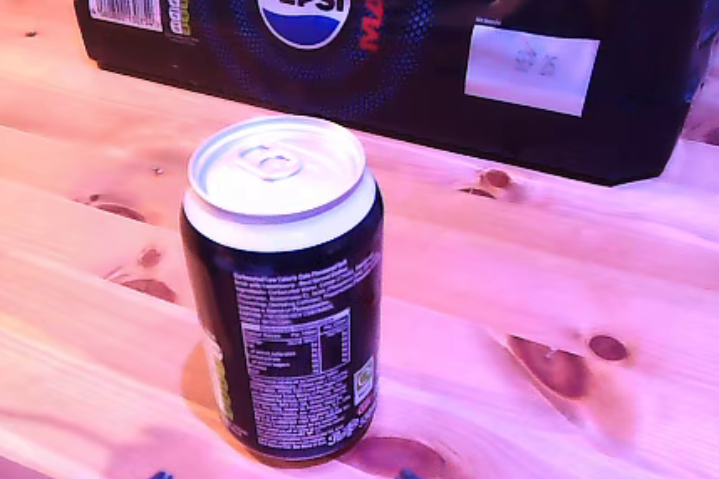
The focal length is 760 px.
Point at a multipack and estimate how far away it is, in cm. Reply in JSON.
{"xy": [428, 34], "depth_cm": 39.5}
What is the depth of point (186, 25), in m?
0.475
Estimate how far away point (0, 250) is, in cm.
39.9
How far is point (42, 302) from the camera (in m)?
0.368
